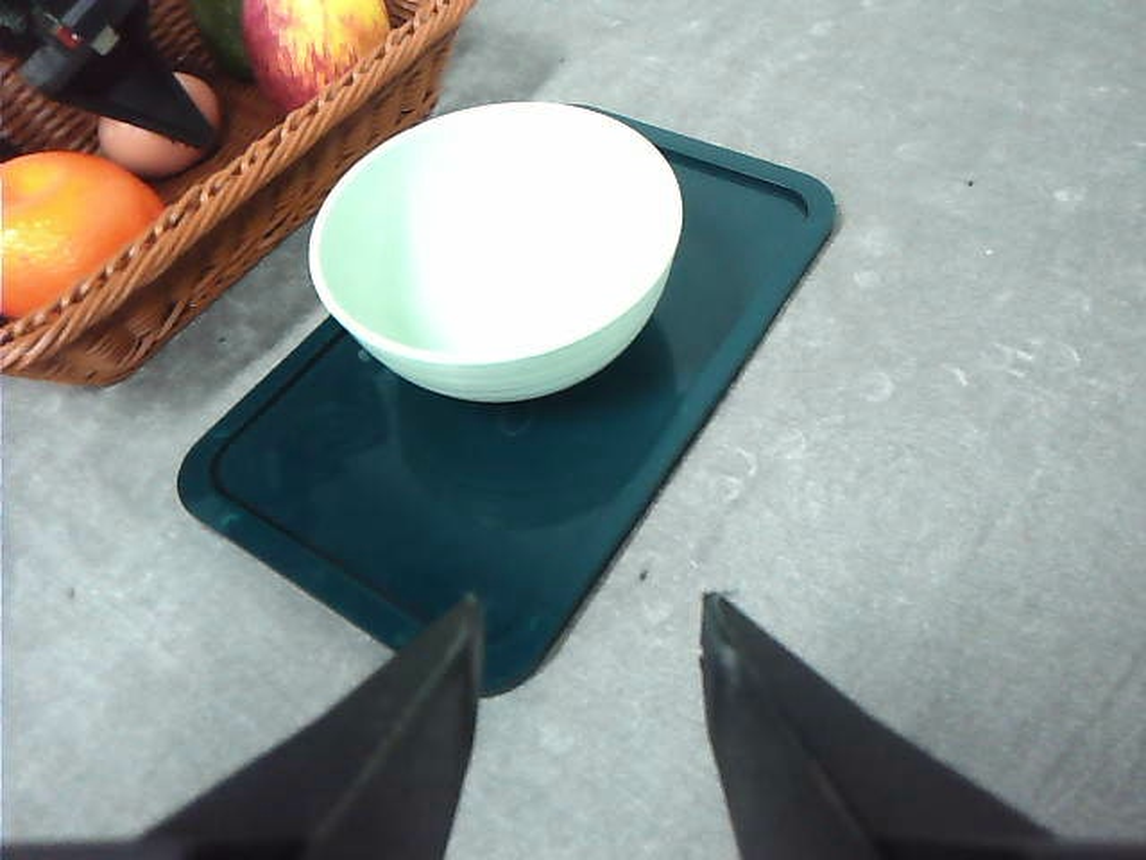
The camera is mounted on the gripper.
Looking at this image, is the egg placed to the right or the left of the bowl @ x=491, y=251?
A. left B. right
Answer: A
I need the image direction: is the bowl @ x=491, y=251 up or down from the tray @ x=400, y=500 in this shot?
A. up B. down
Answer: A
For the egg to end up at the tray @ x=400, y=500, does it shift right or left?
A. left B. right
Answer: B
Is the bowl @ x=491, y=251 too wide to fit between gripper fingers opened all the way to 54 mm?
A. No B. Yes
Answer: B
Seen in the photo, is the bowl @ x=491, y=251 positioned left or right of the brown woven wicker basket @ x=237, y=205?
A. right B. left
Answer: A
